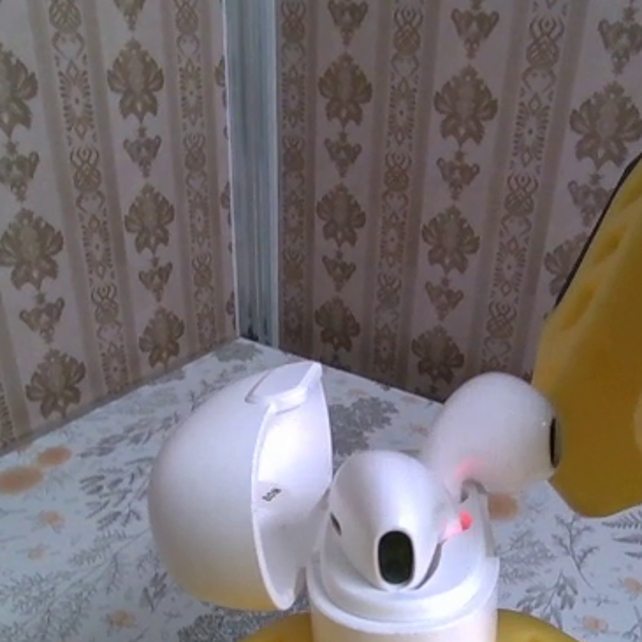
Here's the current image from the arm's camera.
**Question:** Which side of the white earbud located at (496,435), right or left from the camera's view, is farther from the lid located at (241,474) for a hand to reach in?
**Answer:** right

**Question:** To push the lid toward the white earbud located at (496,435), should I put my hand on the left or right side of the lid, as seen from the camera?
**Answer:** left

